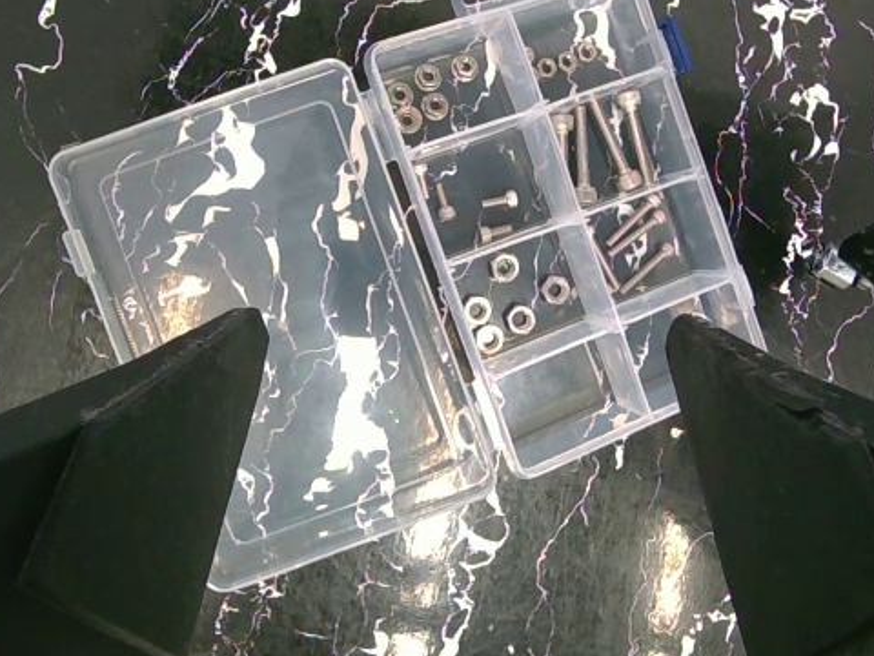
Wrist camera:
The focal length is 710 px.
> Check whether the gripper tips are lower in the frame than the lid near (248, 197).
yes
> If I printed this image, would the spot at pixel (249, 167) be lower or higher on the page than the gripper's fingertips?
higher
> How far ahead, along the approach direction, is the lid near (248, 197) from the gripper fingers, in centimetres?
around 14.1 centimetres
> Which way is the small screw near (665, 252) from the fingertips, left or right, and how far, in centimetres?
right: 9.7 centimetres
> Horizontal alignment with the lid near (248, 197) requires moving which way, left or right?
left
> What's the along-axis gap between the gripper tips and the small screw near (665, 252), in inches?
around 5.8 inches
